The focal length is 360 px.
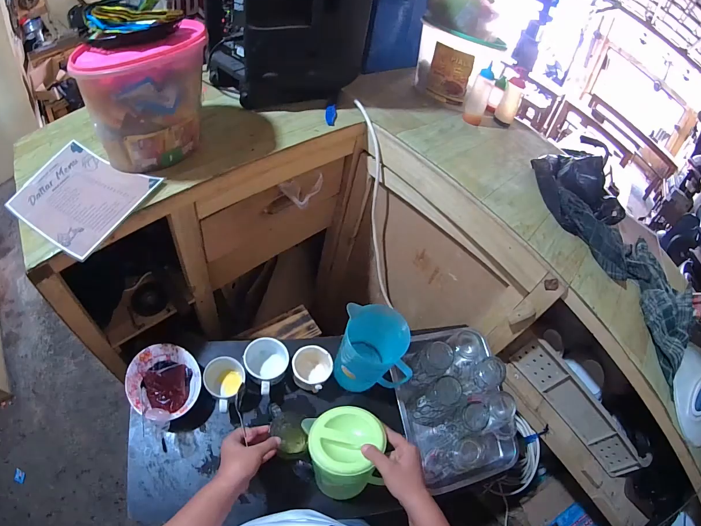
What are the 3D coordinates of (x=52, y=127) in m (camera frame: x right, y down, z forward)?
(-0.770, -0.373, 0.650)

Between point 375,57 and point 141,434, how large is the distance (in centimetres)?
121.5

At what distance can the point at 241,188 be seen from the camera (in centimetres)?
67.6

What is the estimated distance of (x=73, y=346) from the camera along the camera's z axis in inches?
52.82

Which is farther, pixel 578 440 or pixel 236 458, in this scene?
pixel 578 440

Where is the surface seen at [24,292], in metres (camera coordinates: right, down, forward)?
(-1.867, 0.173, 1.424)

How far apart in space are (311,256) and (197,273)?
55.5 centimetres

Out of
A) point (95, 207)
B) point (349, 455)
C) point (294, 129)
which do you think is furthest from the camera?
point (294, 129)

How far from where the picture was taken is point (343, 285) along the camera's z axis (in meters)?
1.292

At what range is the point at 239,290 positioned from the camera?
3.413ft

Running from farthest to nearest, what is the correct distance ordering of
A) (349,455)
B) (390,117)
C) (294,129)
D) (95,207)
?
(390,117) > (294,129) > (95,207) > (349,455)

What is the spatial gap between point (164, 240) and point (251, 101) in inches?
15.98

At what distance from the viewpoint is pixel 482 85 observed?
2.795 feet

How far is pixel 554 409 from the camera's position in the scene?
31.28 inches

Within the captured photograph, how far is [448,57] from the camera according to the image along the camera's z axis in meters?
0.842

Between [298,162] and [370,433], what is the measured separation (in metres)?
0.549

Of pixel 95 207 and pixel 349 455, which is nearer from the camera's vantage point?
pixel 349 455

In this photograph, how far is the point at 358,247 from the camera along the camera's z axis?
112.0 centimetres

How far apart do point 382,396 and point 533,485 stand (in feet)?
3.270

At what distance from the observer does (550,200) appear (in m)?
0.733

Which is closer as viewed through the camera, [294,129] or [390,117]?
[294,129]

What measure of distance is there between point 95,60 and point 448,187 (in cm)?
73.6

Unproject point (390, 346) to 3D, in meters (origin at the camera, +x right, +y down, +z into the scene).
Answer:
(0.076, 0.150, 0.637)
